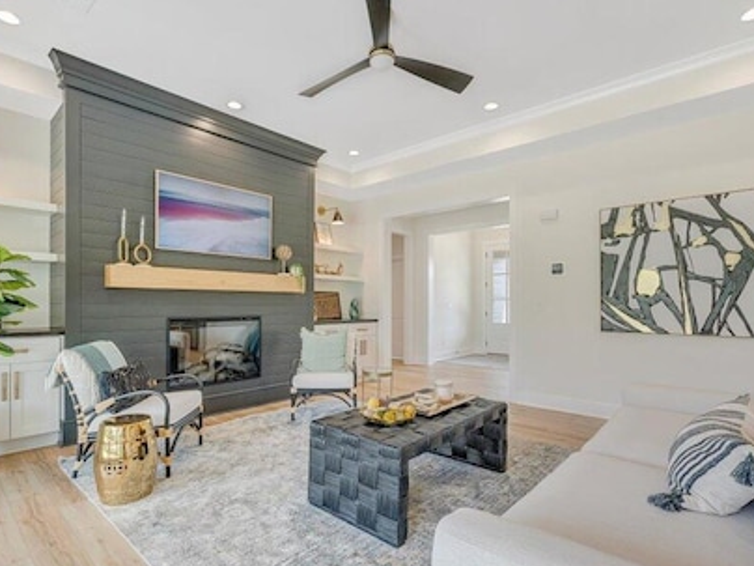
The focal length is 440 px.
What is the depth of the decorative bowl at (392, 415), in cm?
236.7
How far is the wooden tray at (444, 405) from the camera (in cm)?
261.1
